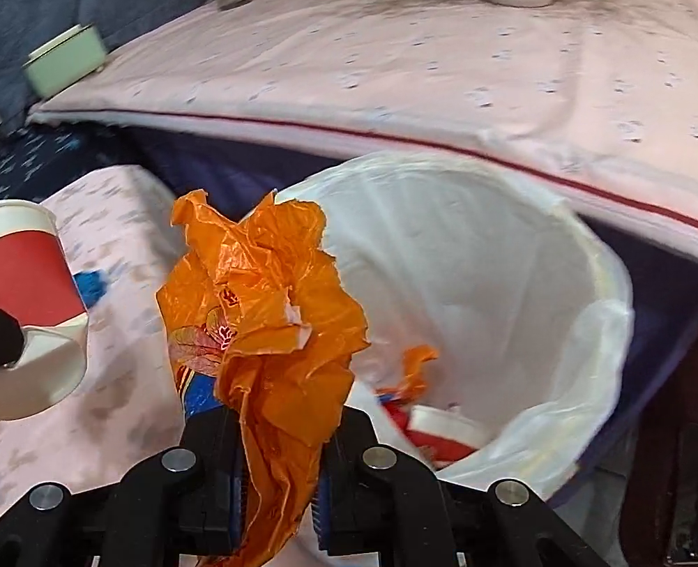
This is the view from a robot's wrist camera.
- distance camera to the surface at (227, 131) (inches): 16
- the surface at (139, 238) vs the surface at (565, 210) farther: surface at (139, 238)
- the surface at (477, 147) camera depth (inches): 11
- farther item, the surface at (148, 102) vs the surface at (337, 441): surface at (148, 102)
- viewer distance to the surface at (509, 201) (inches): 11
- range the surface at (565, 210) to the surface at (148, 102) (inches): 20
